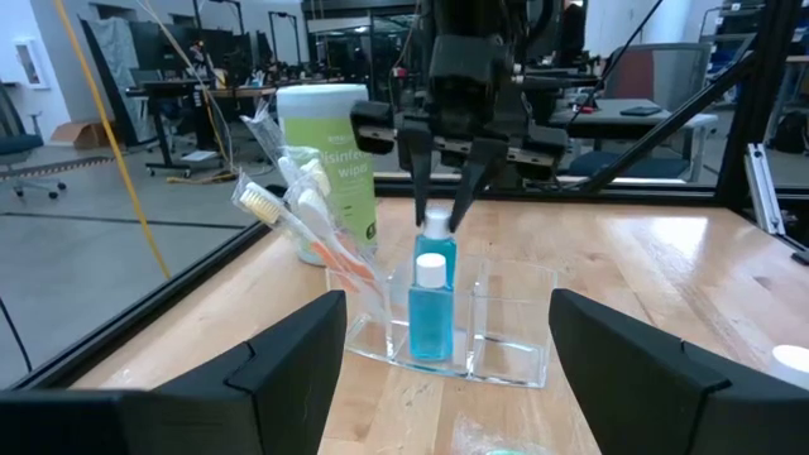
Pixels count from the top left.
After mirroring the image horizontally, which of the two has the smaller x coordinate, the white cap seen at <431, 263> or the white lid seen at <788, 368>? the white lid
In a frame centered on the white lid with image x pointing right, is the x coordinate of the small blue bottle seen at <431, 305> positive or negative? negative
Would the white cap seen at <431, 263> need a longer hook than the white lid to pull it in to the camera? yes
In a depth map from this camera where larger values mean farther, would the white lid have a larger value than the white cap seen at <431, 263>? no
